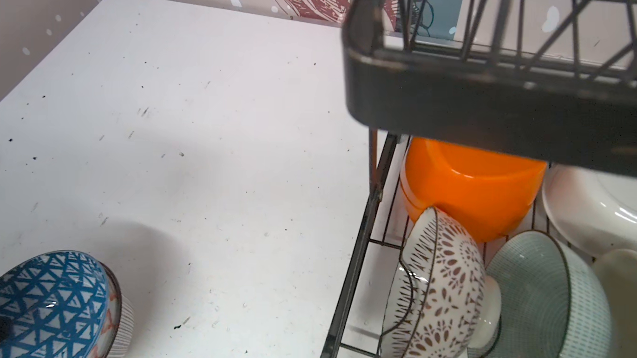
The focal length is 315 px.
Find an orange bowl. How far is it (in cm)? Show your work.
Position in the image: (471, 190)
Endpoints: (401, 181), (530, 206)
Size in the image = sqrt((530 - 401)^2 + (206 - 181)^2) = 131 px
Real size: about 10.4 cm
Depth = focal length * real size / size in the image = 315 * 10.4 / 131 = 25.0 cm
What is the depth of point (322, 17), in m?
0.503
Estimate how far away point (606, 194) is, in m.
0.233
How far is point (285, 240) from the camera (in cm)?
32.4
